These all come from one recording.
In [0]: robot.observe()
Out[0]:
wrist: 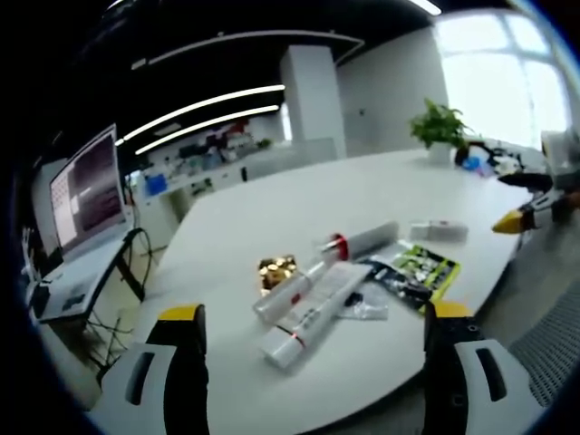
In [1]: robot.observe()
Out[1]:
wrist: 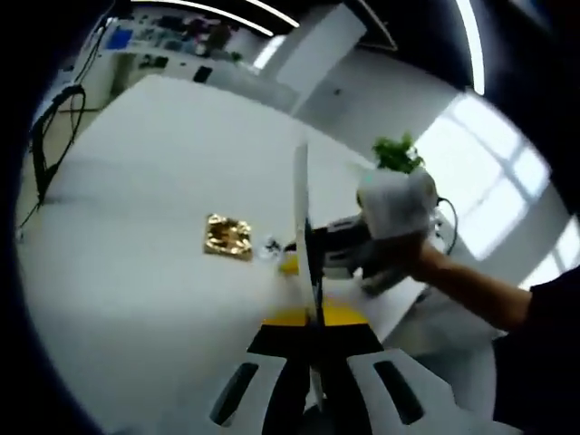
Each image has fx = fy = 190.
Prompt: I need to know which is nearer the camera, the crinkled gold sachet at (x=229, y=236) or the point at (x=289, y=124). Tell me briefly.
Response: Closer: the crinkled gold sachet at (x=229, y=236)

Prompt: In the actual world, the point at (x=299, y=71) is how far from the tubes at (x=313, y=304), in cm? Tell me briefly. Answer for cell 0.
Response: Somewhere around 293.9 cm.

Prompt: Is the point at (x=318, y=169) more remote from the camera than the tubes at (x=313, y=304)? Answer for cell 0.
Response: yes

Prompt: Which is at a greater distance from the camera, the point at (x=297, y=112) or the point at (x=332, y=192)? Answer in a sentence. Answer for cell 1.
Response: I think the point at (x=297, y=112).

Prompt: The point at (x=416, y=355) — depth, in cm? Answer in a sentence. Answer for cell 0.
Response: The camera is 14.3 cm from the point at (x=416, y=355).

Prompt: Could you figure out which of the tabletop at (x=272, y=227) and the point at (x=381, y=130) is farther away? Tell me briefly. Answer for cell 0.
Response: Looks like the point at (x=381, y=130).

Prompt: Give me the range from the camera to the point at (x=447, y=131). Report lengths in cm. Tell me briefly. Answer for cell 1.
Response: Approximately 175.9 cm.

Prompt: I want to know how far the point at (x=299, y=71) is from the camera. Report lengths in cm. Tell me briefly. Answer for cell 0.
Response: Somewhere near 209.7 cm.

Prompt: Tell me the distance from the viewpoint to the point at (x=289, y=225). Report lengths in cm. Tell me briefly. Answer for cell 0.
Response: Estimated at 46.7 cm.

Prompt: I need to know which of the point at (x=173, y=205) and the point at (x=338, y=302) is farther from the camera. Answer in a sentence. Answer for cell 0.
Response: The point at (x=173, y=205), it's more distant.

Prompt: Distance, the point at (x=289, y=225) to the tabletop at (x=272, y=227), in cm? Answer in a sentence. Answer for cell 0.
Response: They're about 4.5 cm apart.

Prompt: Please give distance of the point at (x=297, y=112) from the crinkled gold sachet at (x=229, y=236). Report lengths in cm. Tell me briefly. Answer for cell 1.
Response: About 351.4 cm, straight-line.

